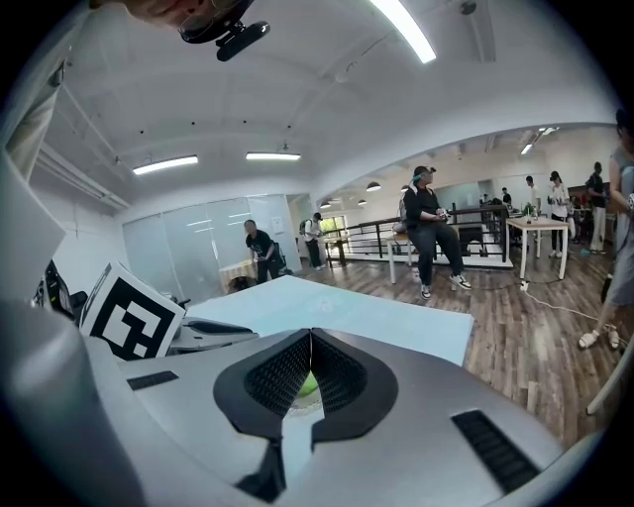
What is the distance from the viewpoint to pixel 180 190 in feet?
8.107

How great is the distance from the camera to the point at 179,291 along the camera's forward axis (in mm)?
2517

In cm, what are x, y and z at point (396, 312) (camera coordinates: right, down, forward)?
(27.2, 19.7, 45.2)

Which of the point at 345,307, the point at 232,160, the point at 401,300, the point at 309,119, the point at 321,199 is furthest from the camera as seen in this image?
the point at 321,199

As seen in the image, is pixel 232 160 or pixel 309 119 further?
pixel 232 160

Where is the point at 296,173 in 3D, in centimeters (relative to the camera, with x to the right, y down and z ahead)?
(-53.3, -222.9, 386.9)

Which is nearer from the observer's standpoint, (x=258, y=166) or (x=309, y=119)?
(x=309, y=119)

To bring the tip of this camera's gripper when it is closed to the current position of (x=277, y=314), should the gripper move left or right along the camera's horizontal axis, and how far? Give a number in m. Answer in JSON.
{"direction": "left", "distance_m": 0.158}

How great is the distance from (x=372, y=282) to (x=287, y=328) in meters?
2.062

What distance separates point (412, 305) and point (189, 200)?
13.077 ft

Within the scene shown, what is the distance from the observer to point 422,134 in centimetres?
174.6

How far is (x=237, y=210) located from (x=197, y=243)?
114.2cm

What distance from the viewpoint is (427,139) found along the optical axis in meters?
1.722

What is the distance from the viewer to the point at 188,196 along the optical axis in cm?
258.0

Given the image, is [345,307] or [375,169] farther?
[375,169]

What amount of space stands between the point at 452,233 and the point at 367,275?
1.591 meters

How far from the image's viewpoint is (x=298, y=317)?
56.7cm

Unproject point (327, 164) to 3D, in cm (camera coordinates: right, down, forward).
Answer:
(29.8, -231.1, 355.7)

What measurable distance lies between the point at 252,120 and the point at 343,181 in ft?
7.720

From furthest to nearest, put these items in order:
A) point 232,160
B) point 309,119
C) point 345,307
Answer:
point 232,160, point 309,119, point 345,307

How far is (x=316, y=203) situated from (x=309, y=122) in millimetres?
2138

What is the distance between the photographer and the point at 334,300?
25.45 inches

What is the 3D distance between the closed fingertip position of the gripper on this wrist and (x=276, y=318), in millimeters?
546

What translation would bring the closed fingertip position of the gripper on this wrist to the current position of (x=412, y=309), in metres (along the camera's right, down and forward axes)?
(0.332, 0.134, 0.332)

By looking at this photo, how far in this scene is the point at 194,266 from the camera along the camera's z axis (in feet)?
8.873

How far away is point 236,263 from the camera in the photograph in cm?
308.0

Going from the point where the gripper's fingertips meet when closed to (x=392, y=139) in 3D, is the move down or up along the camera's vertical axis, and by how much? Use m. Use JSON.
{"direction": "up", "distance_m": 2.130}
